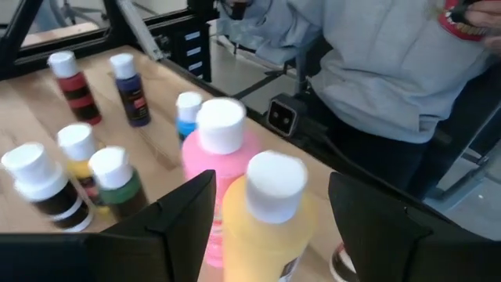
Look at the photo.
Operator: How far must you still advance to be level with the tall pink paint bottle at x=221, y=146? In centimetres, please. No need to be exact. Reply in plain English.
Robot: The forward distance from the fingertips along the approach axis to the tall pink paint bottle at x=221, y=146 is 4 centimetres.
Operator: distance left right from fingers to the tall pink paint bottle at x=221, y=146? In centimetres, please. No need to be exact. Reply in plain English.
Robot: The side-to-side move that centers the gripper on the tall pink paint bottle at x=221, y=146 is 3 centimetres to the left.
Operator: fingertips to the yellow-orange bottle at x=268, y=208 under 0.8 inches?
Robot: Yes.
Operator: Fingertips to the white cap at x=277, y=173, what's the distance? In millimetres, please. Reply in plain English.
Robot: From the end effector fingertips to the white cap at x=277, y=173 it is 7 millimetres.
